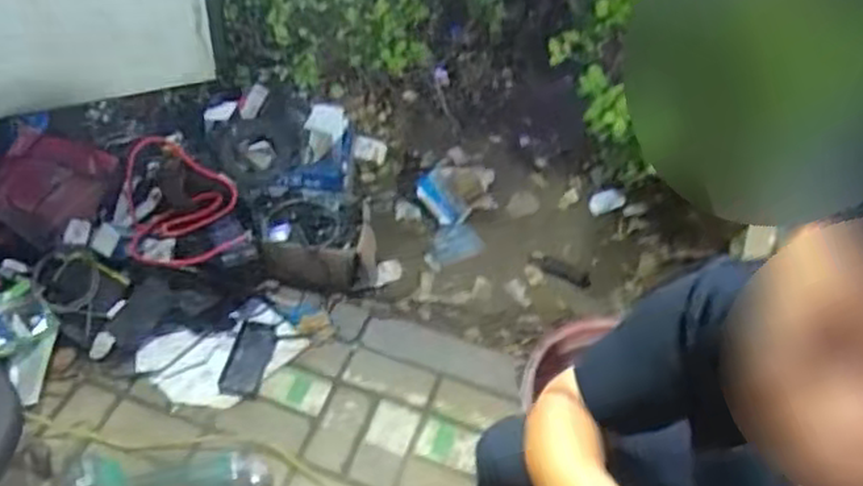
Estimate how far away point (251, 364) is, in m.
1.64
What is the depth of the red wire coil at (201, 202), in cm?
176.8
